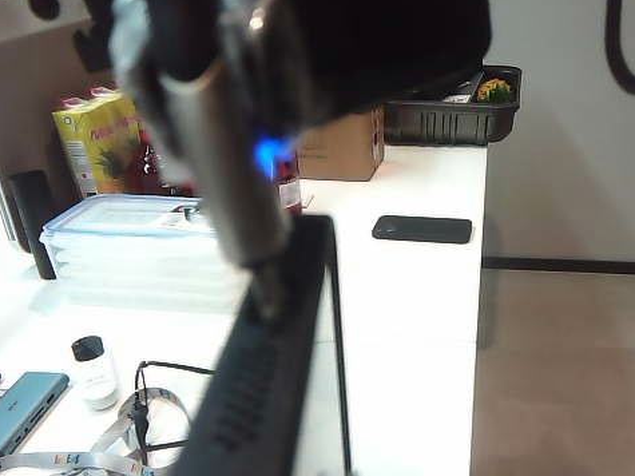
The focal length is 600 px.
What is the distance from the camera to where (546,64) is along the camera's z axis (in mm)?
1968

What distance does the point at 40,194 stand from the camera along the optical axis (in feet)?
3.08

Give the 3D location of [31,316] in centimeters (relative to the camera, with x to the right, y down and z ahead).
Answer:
(-38.9, 10.8, 86.9)

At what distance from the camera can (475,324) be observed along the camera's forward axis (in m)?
0.75

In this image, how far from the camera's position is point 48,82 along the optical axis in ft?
3.28

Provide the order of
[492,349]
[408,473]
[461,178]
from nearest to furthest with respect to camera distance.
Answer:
[408,473] → [461,178] → [492,349]

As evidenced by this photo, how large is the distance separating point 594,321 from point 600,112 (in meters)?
0.70

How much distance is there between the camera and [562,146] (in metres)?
2.07

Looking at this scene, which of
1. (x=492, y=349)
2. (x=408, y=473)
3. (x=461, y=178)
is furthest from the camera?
(x=492, y=349)

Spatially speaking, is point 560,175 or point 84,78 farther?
point 560,175

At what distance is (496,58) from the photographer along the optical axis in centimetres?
200.0

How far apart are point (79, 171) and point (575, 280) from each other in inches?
71.44

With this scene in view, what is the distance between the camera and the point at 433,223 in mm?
1016

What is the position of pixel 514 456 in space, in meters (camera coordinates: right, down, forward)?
(0.490, 0.547, 1.465)

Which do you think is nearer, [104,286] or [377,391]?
[377,391]

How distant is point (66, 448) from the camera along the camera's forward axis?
62.0cm

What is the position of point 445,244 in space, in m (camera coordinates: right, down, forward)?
(0.207, 0.009, 0.965)

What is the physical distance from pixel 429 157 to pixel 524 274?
1.09 metres

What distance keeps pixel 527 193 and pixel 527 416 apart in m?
0.90

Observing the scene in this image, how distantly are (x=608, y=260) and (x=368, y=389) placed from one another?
185.1cm

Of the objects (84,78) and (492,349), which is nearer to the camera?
(84,78)

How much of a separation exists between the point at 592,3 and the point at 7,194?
1.72m

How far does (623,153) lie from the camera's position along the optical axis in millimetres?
2015
